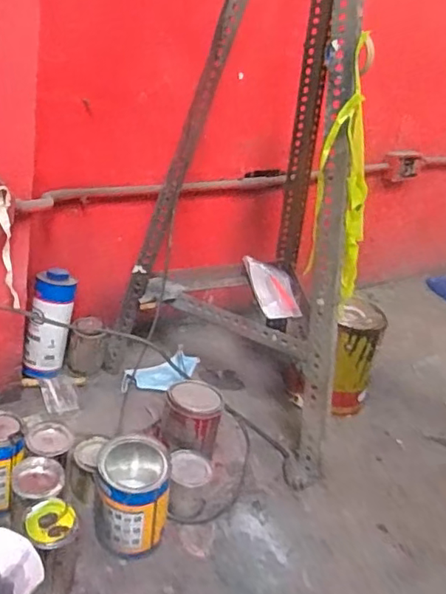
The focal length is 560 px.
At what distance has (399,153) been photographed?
5.132 ft

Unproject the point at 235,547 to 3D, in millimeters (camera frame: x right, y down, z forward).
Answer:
(8, 347, 875)

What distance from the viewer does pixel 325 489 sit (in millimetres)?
1018

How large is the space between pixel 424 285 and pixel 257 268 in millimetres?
869

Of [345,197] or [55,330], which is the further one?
[55,330]

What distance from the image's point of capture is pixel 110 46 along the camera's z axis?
958 millimetres

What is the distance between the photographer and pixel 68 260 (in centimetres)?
114.2

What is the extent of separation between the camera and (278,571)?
33.56 inches

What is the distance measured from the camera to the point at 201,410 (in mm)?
933

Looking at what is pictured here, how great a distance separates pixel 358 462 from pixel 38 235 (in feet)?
2.34

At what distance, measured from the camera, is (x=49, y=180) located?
99.3 cm

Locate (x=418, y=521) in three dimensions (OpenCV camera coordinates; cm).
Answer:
(29.7, 34.1, 100.3)

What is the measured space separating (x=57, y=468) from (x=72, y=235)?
1.587 ft

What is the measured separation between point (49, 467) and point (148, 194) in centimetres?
56.4

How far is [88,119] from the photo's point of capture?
0.99 m

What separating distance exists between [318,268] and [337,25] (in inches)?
15.02

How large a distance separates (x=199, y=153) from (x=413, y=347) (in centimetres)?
74.1

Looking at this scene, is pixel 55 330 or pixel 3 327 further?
pixel 55 330

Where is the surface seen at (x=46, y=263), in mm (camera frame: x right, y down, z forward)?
(-355, -72, 1077)

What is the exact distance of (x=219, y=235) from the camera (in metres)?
1.32
